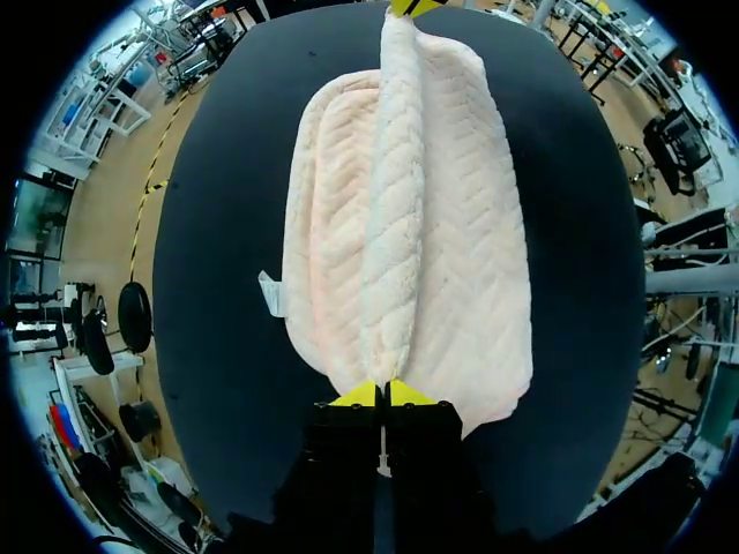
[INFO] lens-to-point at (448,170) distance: 176 mm
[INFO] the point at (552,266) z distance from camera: 198 mm
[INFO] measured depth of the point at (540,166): 202 mm
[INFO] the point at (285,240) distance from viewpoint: 199 mm
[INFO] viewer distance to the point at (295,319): 193 mm
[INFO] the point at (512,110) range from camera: 206 mm
